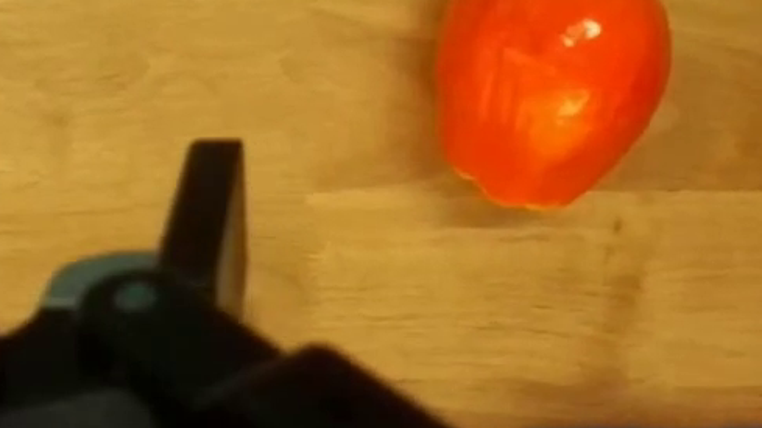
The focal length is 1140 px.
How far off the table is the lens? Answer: About 392 mm
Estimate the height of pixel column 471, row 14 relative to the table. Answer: About 49 mm
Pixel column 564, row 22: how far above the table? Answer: About 69 mm
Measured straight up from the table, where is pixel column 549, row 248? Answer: About 0 mm
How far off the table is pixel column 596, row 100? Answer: About 71 mm
